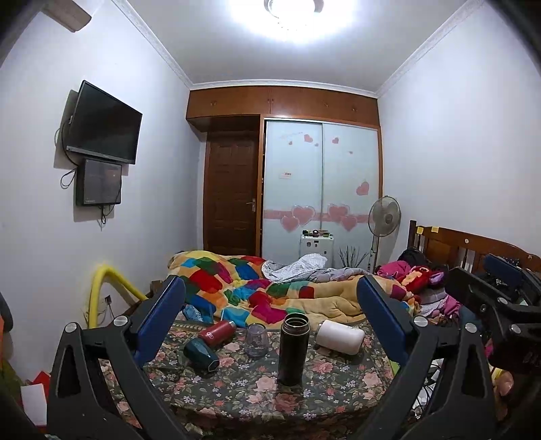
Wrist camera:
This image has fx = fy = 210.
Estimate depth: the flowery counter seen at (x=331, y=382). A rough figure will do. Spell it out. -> thirty-nine centimetres
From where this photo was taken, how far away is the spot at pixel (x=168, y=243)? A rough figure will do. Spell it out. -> two hundred twenty-two centimetres
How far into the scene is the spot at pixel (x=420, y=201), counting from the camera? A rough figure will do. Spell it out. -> one hundred fifty-seven centimetres
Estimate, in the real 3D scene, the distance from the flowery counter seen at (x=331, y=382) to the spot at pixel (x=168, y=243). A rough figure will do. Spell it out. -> two hundred twenty-eight centimetres
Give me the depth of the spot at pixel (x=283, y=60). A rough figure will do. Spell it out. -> one hundred eighty centimetres
